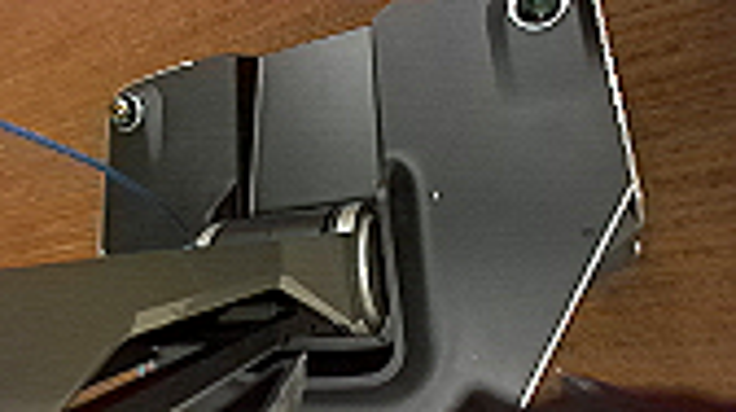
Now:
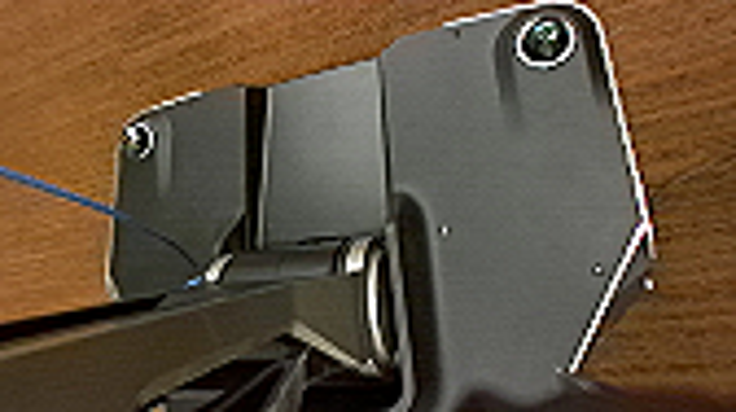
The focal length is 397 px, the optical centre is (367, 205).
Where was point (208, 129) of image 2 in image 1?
[198, 98]
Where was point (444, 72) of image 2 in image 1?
[436, 36]
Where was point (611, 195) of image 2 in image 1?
[601, 157]
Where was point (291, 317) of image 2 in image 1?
[281, 273]
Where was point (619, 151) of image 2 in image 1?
[611, 111]
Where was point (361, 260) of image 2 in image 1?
[352, 224]
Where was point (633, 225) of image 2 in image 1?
[622, 187]
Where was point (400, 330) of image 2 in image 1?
[392, 294]
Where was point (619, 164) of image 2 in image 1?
[611, 125]
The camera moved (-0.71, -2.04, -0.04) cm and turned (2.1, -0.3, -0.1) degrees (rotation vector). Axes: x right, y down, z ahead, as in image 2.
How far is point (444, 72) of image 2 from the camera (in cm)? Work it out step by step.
In image 1: (436, 36)
Lens distortion: small
With the camera's turn undone = (436, 36) rotated by (-2.1, 0.3, 0.1) degrees = (437, 53)
Parallax in y = 53 − 72 = -19 px
Pixels from centre = 53 − 205 = -152 px
Depth = (focal length × move down − pixels from centre × move ahead) / parallax = (397 × (-2.04) − (-152) × (-0.04)) / (-19) = (-809.88 − 6.08) / (-19) = -815.96 / (-19) = 42.9 cm
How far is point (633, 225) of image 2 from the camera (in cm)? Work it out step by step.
In image 1: (622, 187)
Lens distortion: small
With the camera's turn undone = (622, 187) rotated by (-2.1, 0.3, 0.1) degrees = (625, 202)
Parallax in y = 202 − 225 = -23 px
Pixels from centre = 202 − 205 = -3 px
Depth = (focal length × move down − pixels from centre × move ahead) / parallax = (397 × (-2.04) − (-3) × (-0.04)) / (-23) = (-809.88 − 0.12) / (-23) = -810 / (-23) = 35.2 cm
